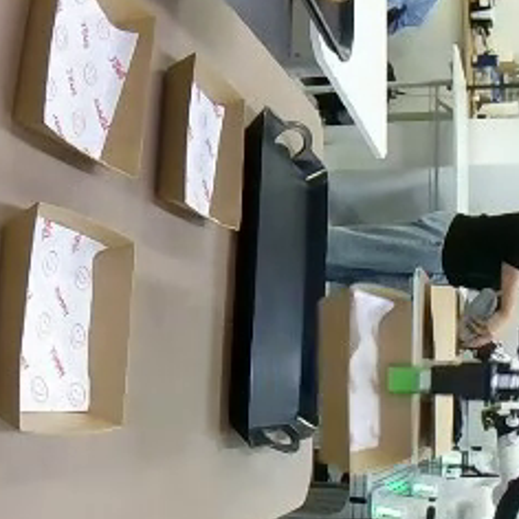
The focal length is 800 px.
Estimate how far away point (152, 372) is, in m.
0.691
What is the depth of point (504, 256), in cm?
230.0
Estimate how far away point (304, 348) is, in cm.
110.1
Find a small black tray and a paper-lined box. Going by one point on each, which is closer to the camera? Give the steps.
Small black tray: pixel (275, 355), depth ≈ 99.6 cm
Paper-lined box: pixel (60, 344), depth ≈ 55.6 cm
Compare the depths: 55.6 < 99.6
Answer: paper-lined box
